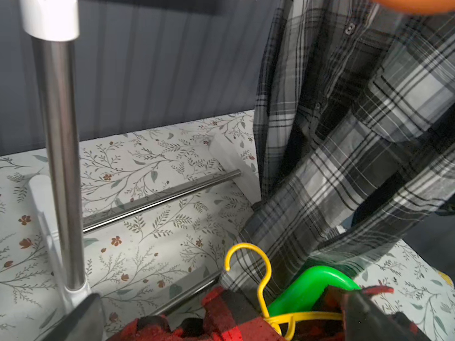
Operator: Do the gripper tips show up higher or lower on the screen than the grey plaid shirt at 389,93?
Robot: lower
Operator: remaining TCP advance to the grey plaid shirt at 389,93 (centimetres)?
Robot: about 20.3cm
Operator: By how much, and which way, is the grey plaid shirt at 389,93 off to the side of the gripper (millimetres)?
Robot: right by 164mm
